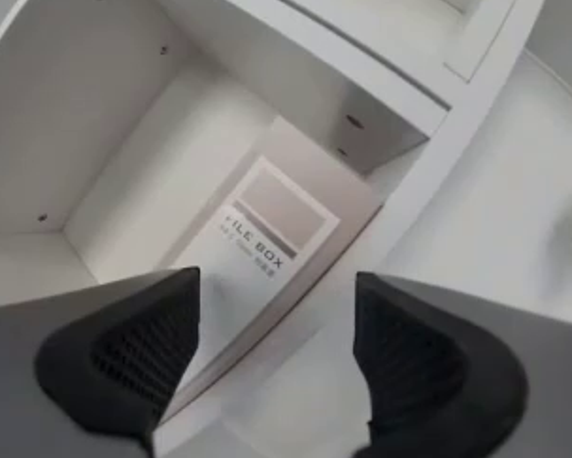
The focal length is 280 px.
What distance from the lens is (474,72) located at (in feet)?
0.345

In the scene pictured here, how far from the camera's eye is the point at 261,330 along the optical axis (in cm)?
12.8

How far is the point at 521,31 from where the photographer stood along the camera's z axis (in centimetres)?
9.6

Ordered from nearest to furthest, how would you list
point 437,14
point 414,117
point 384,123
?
point 414,117 < point 384,123 < point 437,14

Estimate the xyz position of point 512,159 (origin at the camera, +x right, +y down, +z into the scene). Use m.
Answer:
(0.315, -0.077, 0.330)

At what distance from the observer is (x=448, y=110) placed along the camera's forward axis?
0.366 feet

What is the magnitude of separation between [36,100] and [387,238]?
1.162 ft

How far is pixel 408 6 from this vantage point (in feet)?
1.018

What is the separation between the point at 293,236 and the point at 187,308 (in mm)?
48

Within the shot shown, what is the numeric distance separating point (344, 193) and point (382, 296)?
0.046 m

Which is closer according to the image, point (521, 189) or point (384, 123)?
point (384, 123)

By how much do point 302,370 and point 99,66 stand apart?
18.44 inches

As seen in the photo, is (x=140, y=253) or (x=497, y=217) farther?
(x=140, y=253)

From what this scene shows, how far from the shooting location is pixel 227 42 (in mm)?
203

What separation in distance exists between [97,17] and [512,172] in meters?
0.548

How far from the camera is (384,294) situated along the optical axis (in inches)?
3.24

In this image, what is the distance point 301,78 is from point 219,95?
0.245 meters

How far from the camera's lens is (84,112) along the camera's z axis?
291 millimetres

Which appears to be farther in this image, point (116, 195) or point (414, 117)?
point (116, 195)

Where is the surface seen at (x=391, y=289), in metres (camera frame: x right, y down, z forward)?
(0.030, 0.018, 0.083)

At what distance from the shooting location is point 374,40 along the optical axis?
0.359ft

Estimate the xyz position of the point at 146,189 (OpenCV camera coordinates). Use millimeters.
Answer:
(-207, -51, 397)

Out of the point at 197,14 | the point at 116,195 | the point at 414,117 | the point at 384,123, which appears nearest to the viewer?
the point at 414,117
